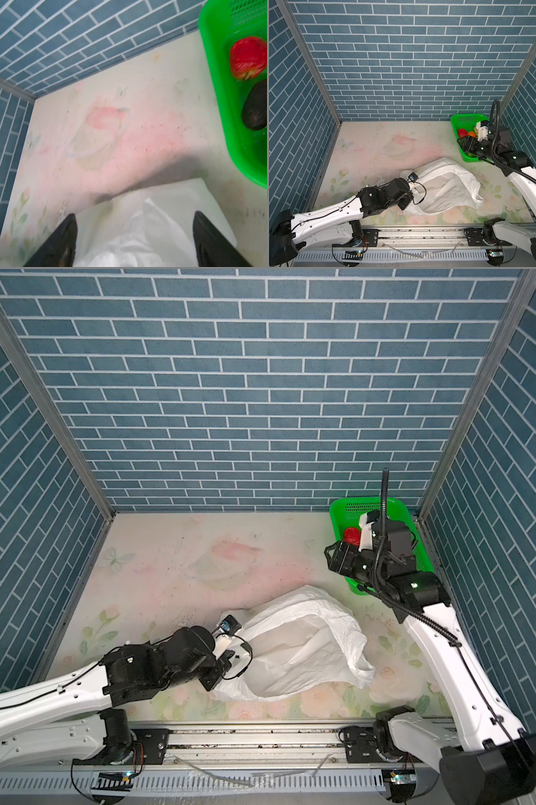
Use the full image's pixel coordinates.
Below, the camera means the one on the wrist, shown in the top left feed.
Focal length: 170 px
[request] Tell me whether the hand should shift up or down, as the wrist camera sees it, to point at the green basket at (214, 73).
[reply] Up.
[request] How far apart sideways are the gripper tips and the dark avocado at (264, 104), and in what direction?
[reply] 22.6 centimetres right.
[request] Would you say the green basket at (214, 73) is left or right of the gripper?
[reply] Right.
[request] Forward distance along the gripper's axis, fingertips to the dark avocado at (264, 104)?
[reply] Roughly 20.1 centimetres.
